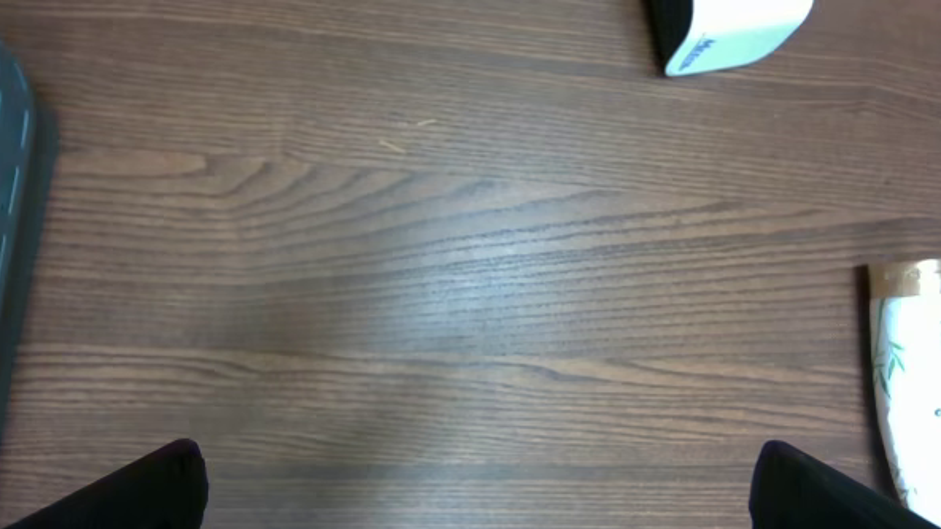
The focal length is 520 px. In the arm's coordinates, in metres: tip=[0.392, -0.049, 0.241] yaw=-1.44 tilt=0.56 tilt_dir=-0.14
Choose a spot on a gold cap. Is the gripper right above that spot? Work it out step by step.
Gold cap: at (922, 277)
Where the gripper would land: (407, 368)
Gap right in the picture: about 0.351 m
Gap up in the picture: about 0.064 m
Picture right, in the arm's axes = (cos(yaw), sin(yaw)) = (cos(-1.44), sin(-1.44)) = (0.130, -0.991)
Picture up, in the arm's axes = (-sin(yaw), cos(yaw)) = (0.991, 0.130)
Move = gap right * picture right + gap up * picture up = 0.351 * (0.130, -0.991) + 0.064 * (0.991, 0.130) = (0.109, -0.340) m
New position = tip + move = (0.392, -0.049) + (0.109, -0.340) = (0.501, -0.389) m
Length of the move = sqrt(0.109^2 + (-0.340)^2) = 0.357 m
Lined up (within 0.02 m)? 0.357 >= 0.02, so no
